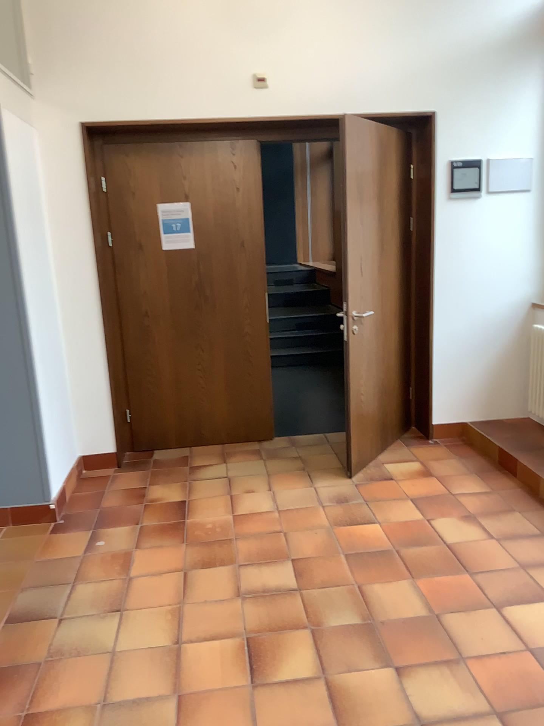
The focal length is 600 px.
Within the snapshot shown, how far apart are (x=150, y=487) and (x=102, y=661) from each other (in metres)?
1.53

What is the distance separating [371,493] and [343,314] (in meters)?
1.05

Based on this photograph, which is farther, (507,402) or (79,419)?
(507,402)

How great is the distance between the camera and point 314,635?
2266 millimetres

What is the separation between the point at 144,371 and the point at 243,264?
3.37 ft

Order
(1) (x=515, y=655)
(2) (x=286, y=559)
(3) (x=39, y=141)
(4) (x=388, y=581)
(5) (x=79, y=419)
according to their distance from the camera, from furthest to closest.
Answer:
(5) (x=79, y=419), (3) (x=39, y=141), (2) (x=286, y=559), (4) (x=388, y=581), (1) (x=515, y=655)

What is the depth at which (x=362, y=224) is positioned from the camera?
3.56m

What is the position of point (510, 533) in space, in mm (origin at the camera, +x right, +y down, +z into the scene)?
(1171, 871, 2939)

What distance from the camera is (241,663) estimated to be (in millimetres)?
2137

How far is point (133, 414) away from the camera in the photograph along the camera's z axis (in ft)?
14.0

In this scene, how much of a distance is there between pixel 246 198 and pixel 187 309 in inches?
33.7

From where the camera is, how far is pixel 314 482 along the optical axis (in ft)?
12.0

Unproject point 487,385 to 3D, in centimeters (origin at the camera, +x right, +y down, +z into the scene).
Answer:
(154, 22, 427)

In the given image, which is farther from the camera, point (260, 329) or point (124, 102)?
point (260, 329)

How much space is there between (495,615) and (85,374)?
9.01 feet

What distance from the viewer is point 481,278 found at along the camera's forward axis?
4109 millimetres

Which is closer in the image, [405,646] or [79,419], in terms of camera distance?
[405,646]

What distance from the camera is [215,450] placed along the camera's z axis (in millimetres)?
4250

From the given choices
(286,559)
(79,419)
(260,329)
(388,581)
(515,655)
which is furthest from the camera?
(260,329)

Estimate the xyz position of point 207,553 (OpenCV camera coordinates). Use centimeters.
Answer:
(-31, 95, 288)

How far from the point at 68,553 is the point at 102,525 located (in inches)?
11.7

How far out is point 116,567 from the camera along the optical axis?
2.79m

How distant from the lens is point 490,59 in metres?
3.83
